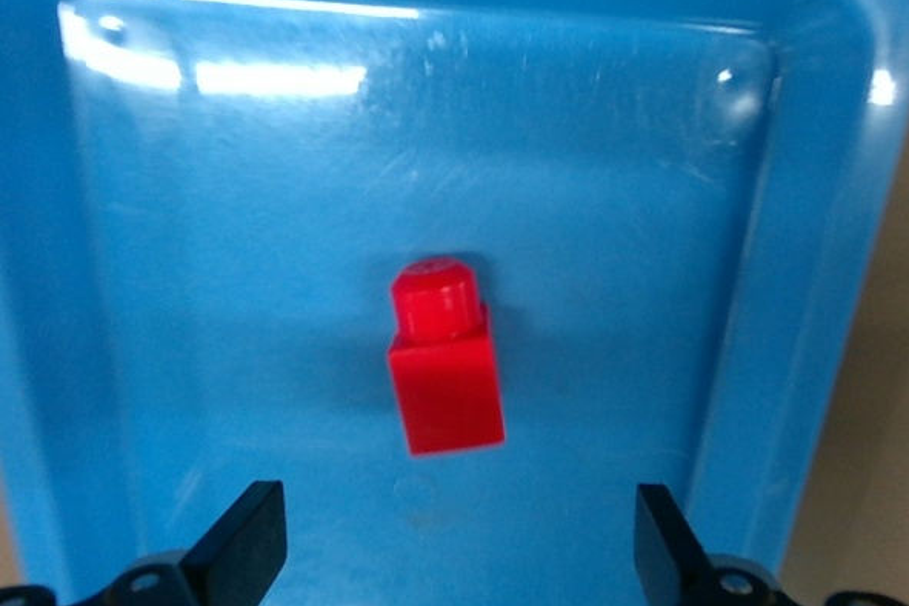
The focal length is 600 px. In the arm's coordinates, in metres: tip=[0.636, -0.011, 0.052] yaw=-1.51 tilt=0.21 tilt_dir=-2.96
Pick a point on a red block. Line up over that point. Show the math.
Red block: pixel (445, 388)
Spot straight below the gripper: (462, 456)
Gap right in the image ≈ -0.005 m
Gap up in the image ≈ 0.024 m
Image right, in the arm's axes = (cos(yaw), sin(yaw)) = (cos(-1.51), sin(-1.51)) = (0.061, -0.998)
Image up, in the arm's axes = (-sin(yaw), cos(yaw)) = (0.998, 0.061)
Move = gap right × image right + gap up × image up = -0.005 × (0.061, -0.998) + 0.024 × (0.998, 0.061) = (0.024, 0.006) m
Goal = tip + move = (0.636, -0.011) + (0.024, 0.006) = (0.660, -0.005) m
Length of the move = √(0.024² + 0.006²) = 0.025 m
Already lined up (within 0.02 m)? 0.025 ≥ 0.02, so no
